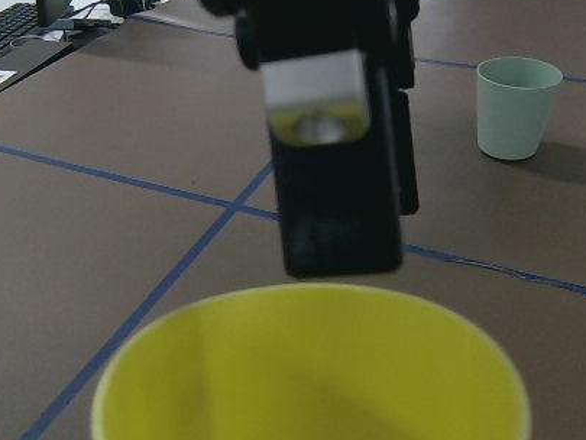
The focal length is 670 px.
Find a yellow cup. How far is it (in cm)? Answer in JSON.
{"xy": [306, 407], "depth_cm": 13.5}
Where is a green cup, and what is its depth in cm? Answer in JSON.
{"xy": [517, 86], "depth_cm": 67.3}
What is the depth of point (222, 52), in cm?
93.9
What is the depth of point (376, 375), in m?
0.131
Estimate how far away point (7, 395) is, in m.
0.445
